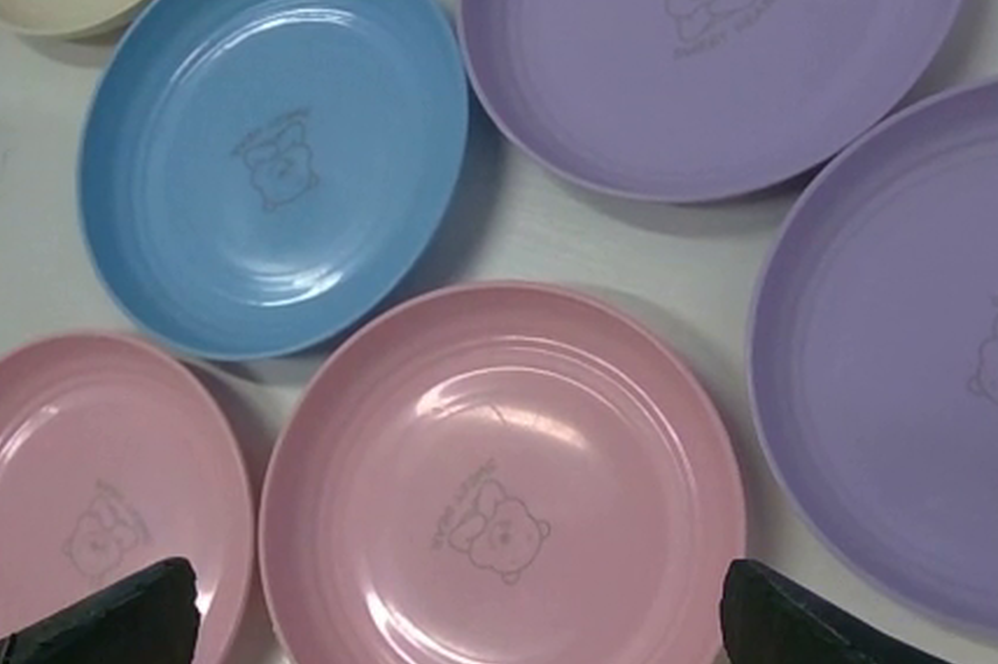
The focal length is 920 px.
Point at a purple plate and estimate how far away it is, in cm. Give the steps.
Position in the image: (668, 54)
Edge pixels: (467, 55), (933, 55)
Size in pixels = 933 − 467 = 466 px
True size ≈ 18.4 cm
Depth = focal length × true size / size in pixels = 920 × 18.4 / 466 = 36.3 cm
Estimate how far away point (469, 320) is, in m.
0.384
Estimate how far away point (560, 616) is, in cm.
36.9
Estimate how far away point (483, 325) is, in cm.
38.4
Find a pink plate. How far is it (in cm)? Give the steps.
Position in the image: (502, 502)
Edge pixels: (262, 535), (742, 535)
Size in pixels = 742 − 262 = 480 px
True size ≈ 19.6 cm
Depth = focal length × true size / size in pixels = 920 × 19.6 / 480 = 37.6 cm
